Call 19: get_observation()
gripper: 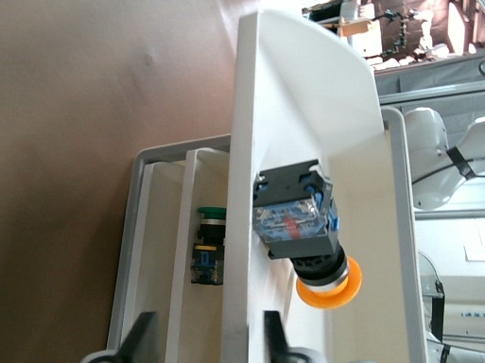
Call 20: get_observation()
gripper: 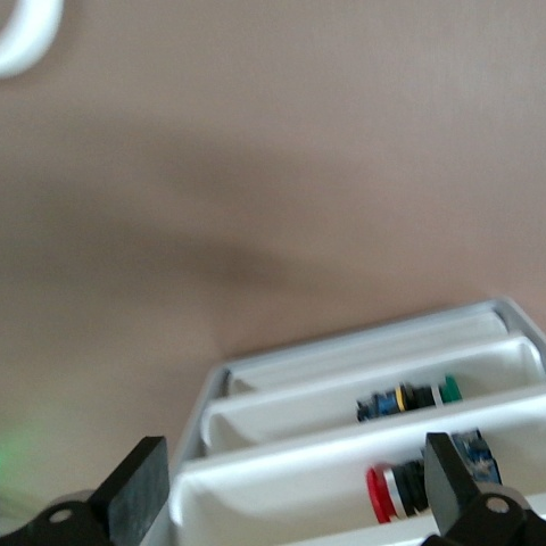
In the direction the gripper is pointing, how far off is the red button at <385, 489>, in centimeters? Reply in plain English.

In the pointing direction, the distance still to close between the jaws and the red button at <385, 489> is 9.1 cm.

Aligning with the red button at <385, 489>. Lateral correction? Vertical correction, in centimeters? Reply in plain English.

Aiming the tool tip at the red button at <385, 489> without moving forward requires 4.5 cm to the right and 7.2 cm down.

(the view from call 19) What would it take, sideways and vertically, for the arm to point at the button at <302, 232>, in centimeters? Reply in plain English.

The alignment correction needed for the button at <302, 232> in the end effector's frame is 4.3 cm to the right and 4.1 cm up.

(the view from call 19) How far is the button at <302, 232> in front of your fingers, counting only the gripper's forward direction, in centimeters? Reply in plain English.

Measured along the approach axis, the fingertips are short of the button at <302, 232> by 2.0 cm.

